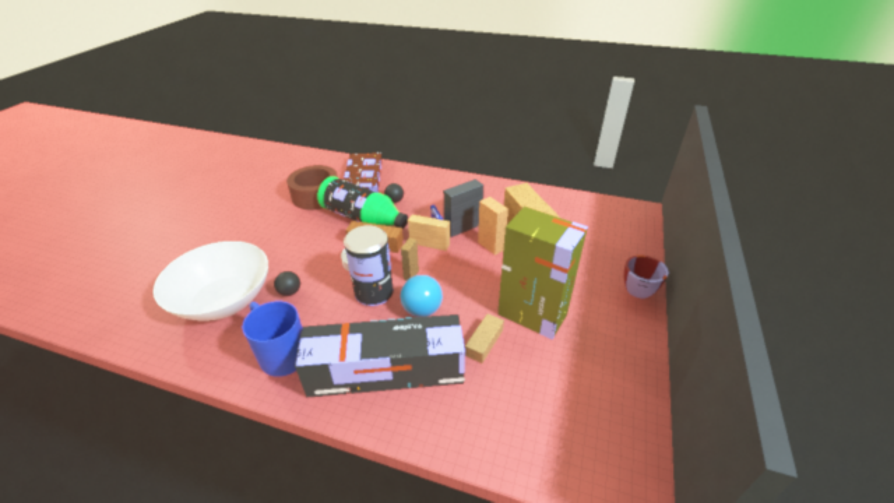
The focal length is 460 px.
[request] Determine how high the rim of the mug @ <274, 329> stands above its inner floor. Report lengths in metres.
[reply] Approximately 0.075 m.
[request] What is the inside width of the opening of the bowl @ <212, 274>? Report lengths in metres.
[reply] Approximately 0.168 m.
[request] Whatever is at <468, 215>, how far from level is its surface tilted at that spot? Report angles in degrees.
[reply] Approximately 90 degrees.
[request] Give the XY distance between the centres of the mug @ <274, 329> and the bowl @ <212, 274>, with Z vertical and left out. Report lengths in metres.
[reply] Approximately 0.182 m.
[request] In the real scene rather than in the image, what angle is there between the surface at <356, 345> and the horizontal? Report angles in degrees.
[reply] Approximately 0 degrees.
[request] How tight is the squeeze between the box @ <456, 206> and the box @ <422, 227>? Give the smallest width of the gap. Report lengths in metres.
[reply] Approximately 0.021 m.
